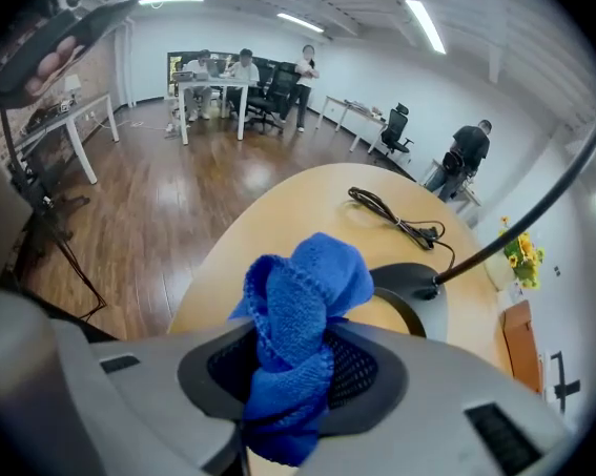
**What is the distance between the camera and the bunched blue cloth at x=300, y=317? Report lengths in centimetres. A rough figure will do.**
8 cm

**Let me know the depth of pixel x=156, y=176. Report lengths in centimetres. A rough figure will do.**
112 cm

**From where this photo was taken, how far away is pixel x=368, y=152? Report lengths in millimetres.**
3110 mm

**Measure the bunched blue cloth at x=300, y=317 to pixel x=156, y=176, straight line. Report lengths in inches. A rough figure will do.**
71 in

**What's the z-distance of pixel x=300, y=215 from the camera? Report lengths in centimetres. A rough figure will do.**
21 cm

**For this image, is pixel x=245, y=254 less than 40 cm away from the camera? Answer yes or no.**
Yes

